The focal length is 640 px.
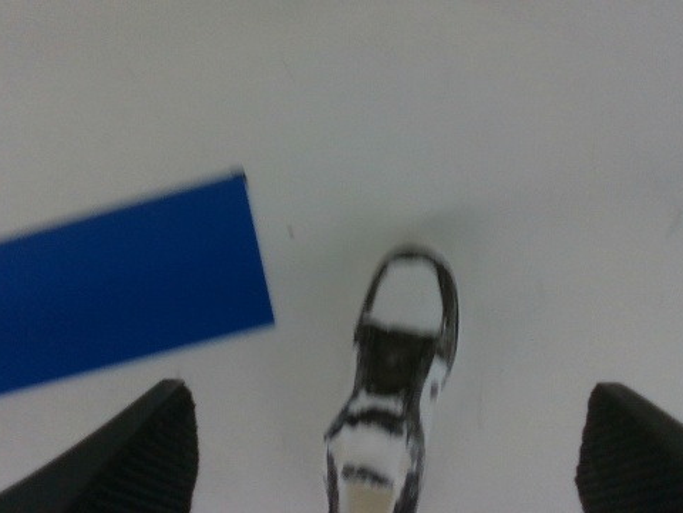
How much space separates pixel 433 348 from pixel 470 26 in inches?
7.85

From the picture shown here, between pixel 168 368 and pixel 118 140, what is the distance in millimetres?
149

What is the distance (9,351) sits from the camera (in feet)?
1.281

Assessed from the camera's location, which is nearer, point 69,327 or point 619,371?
point 619,371

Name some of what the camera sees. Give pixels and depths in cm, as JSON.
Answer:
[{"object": "shoe", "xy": [394, 384], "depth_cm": 29.3}, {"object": "mat", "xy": [110, 285], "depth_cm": 38.9}]

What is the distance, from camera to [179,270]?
38.4 centimetres

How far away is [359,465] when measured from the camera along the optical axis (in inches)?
10.87

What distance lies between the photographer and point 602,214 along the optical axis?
0.346m

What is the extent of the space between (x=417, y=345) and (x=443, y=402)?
0.187 feet

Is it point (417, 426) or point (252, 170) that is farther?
point (252, 170)

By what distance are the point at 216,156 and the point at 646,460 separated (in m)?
0.338

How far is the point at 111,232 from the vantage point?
397 millimetres

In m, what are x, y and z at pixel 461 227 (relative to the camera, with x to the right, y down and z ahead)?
(0.067, -0.016, 0.359)

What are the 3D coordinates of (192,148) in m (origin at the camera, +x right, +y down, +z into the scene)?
(-0.092, -0.067, 0.400)

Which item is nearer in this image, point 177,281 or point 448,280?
point 448,280

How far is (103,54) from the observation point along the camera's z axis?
42.5cm

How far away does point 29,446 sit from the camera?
0.379 metres

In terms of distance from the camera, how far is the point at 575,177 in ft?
1.157
